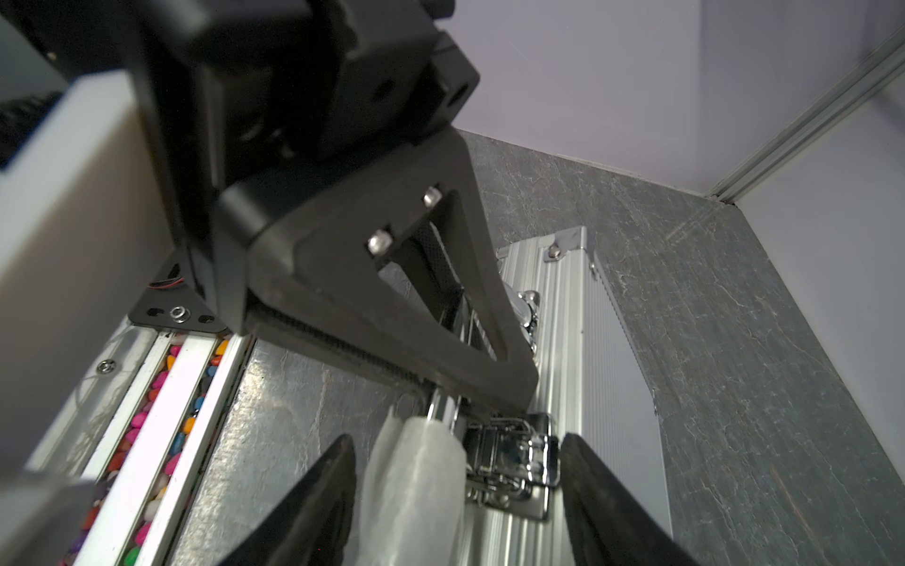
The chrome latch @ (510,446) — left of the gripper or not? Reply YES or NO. NO.
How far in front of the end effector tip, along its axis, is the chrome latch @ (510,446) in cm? 0.5 centimeters.
